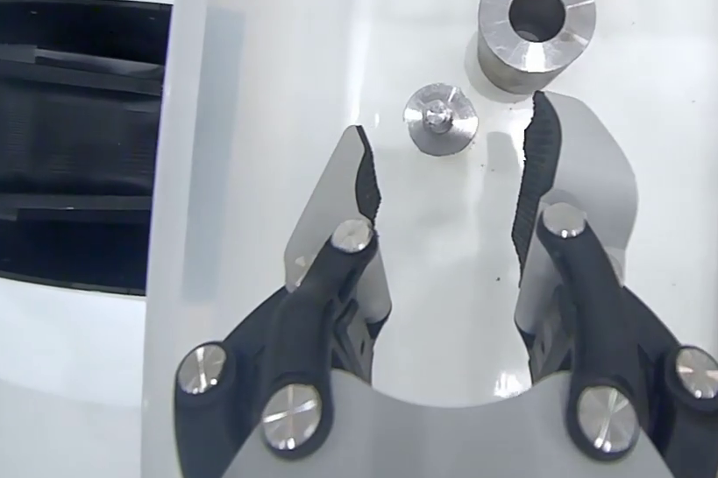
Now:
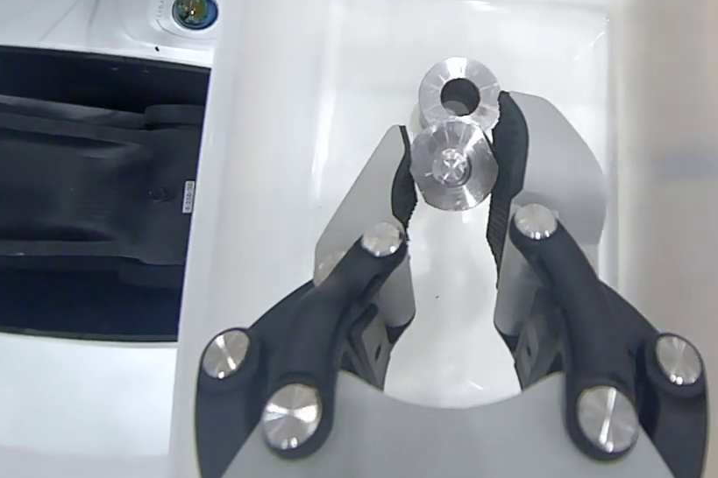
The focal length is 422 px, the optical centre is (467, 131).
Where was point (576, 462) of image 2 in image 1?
on the gripper
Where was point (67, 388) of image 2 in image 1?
[119, 342]
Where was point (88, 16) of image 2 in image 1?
out of view
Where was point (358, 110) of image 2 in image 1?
[402, 43]
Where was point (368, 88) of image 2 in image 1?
[414, 15]
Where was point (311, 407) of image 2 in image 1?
on the gripper
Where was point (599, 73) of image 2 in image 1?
out of view
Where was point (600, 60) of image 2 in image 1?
out of view
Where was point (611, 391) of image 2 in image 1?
on the gripper
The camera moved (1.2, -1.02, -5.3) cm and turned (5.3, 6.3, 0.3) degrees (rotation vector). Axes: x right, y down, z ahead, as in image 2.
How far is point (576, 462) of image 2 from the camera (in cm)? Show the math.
Same point in image 1: it moves with the camera, so can't triangulate
Depth ~ 5.3 cm
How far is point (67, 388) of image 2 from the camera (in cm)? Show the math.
Same point in image 1: (119, 342)
Lens distortion: too large to triangulate
Depth ~ 42.7 cm
